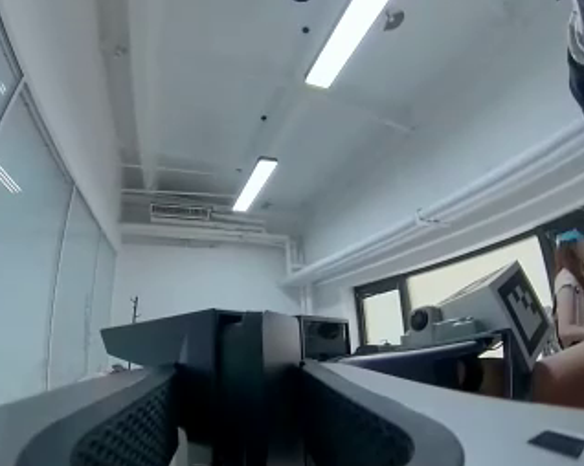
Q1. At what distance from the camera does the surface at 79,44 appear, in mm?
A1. 1351

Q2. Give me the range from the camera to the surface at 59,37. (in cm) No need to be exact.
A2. 106

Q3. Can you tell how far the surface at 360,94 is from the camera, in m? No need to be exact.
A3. 2.53

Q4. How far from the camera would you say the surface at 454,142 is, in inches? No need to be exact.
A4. 91

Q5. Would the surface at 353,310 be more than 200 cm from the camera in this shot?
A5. Yes

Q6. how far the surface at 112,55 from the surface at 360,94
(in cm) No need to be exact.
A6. 230

